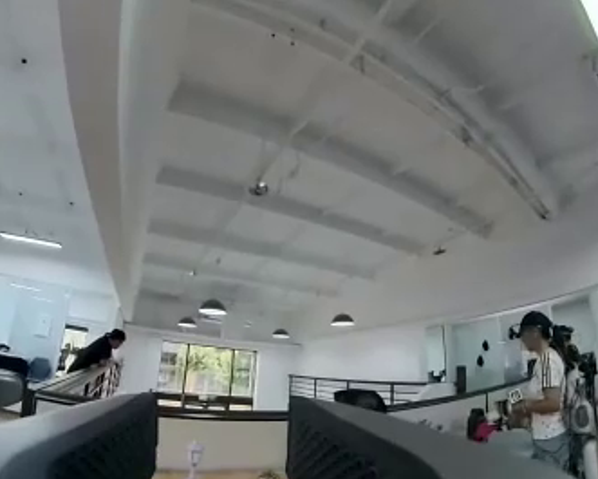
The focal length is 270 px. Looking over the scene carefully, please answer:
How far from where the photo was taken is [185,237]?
191.52 inches

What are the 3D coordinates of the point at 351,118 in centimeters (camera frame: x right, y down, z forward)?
(59.5, -128.8, 292.8)

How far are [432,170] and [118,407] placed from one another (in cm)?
425.1

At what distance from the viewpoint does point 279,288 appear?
730.5 centimetres

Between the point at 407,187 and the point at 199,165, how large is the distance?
2907 millimetres

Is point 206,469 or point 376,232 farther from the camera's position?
point 376,232

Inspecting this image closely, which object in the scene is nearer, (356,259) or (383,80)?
(383,80)

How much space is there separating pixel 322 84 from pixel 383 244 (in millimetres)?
3701

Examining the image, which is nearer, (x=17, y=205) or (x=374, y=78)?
(x=374, y=78)

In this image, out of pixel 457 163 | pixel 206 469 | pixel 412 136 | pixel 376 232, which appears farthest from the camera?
pixel 376 232

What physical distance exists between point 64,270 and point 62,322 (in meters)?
1.137

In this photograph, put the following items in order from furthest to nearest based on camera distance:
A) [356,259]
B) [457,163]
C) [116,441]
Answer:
[356,259] → [457,163] → [116,441]

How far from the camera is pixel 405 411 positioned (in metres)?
1.706

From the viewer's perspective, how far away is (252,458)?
1068 millimetres

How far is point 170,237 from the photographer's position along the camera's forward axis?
4798mm

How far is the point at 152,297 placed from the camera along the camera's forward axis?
631.5 cm

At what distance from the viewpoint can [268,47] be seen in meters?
2.119

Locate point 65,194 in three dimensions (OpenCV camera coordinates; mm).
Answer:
(-3756, -866, 3428)

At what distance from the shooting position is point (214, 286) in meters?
6.894

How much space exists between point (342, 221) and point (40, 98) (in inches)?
188.56

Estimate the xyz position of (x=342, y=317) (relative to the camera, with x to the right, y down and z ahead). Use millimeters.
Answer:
(1005, 1701, 6072)

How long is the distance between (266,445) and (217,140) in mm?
3109

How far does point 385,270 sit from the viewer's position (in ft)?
22.133
